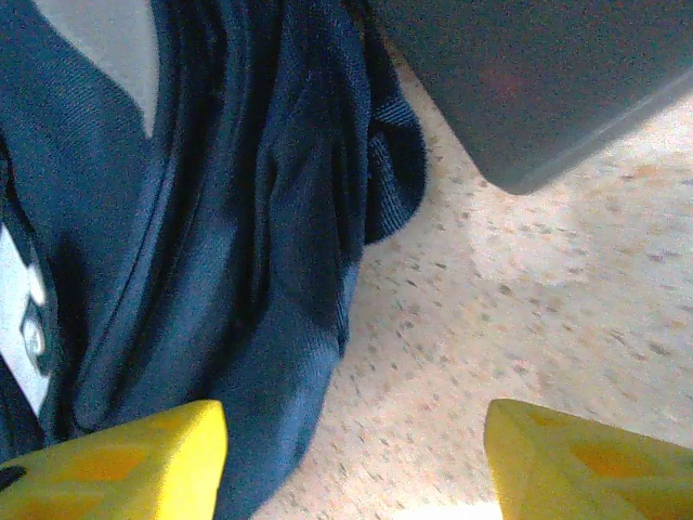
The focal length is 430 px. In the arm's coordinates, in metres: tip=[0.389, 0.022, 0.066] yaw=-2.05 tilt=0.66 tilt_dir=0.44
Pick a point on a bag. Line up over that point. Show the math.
Bag: pixel (217, 238)
Going straight down, the gripper lands at: (441, 357)
Offset right in the picture ≈ -0.061 m
Offset up in the picture ≈ 0.039 m
Picture right, in the arm's axes = (cos(yaw), sin(yaw)) = (cos(-2.05), sin(-2.05)) = (-0.461, -0.887)
Picture up, in the arm's axes = (-sin(yaw), cos(yaw)) = (0.887, -0.461)
Move = offset right × picture right + offset up × picture up = -0.061 × (-0.461, -0.887) + 0.039 × (0.887, -0.461) = (0.063, 0.036) m
Goal = tip + move = (0.389, 0.022) + (0.063, 0.036) = (0.452, 0.058) m
Distance to move = √(0.063² + 0.036²) = 0.073 m
Lined up before moving (within 0.02 m)? 0.073 ≥ 0.02, so no
